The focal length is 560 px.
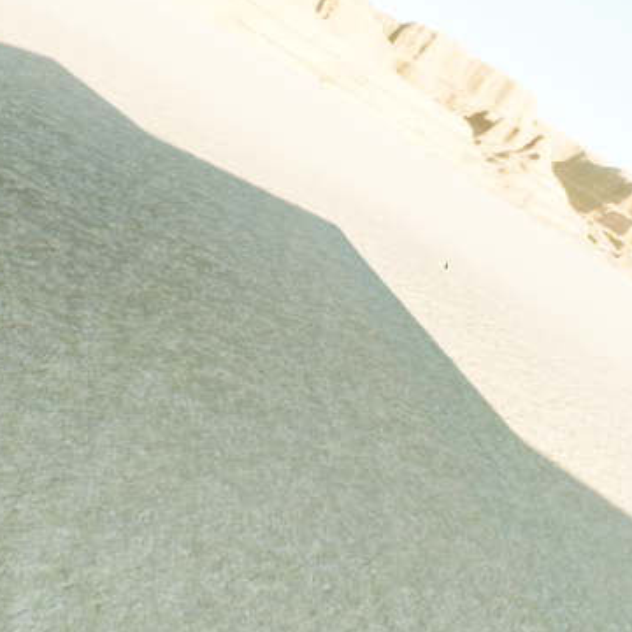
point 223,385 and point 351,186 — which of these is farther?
point 351,186

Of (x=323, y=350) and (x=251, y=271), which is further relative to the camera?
(x=251, y=271)

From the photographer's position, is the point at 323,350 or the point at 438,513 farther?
the point at 323,350

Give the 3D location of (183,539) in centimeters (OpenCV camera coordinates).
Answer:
(-124, 207, 536)

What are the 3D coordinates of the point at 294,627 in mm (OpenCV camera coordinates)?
(-198, 2800, 5246)

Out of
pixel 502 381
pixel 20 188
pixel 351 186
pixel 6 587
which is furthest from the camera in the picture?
pixel 351 186

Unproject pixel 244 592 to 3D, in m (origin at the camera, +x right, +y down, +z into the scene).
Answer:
(-0.65, 2.50, 5.26)

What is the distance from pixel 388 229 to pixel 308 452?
16534 mm

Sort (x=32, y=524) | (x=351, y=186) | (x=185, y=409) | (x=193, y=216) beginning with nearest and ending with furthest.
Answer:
(x=32, y=524) → (x=185, y=409) → (x=193, y=216) → (x=351, y=186)

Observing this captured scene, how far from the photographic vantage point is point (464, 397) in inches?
474

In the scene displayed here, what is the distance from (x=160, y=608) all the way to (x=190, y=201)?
390 inches

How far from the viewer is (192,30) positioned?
52.2 meters

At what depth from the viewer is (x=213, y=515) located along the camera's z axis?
579 centimetres

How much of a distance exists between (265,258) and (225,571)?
8088mm

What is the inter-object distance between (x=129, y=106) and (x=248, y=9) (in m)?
70.5

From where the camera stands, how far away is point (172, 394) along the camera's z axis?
699 centimetres

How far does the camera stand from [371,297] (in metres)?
14.3

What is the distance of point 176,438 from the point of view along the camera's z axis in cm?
640

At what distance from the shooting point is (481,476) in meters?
9.56

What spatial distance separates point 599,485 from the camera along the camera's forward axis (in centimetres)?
1204

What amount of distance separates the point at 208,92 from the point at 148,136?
522 inches

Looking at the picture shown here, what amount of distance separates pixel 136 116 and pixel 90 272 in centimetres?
1013

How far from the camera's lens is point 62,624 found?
421cm
